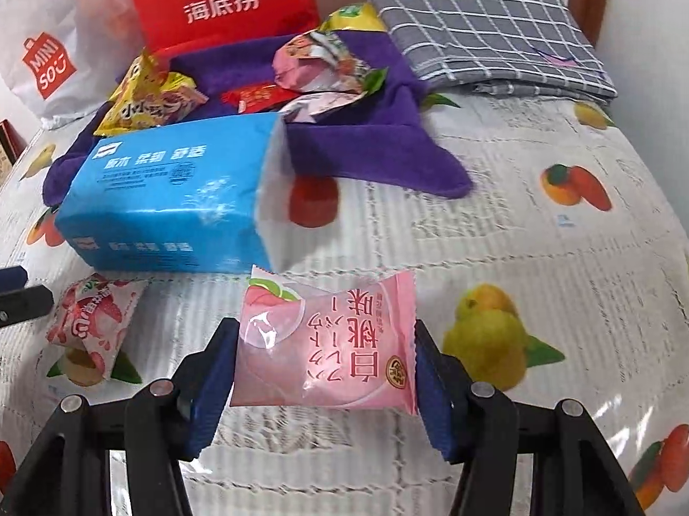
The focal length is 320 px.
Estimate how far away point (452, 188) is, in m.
0.209
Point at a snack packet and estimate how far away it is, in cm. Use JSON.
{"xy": [150, 97], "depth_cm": 25.0}
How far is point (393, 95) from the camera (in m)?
0.255
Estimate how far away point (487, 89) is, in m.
0.280
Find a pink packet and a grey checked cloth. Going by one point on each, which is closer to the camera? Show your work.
Pink packet: pixel (343, 348), depth ≈ 10.0 cm
Grey checked cloth: pixel (495, 33), depth ≈ 30.4 cm
Compare the depths: 10.0 < 30.4
Answer: pink packet
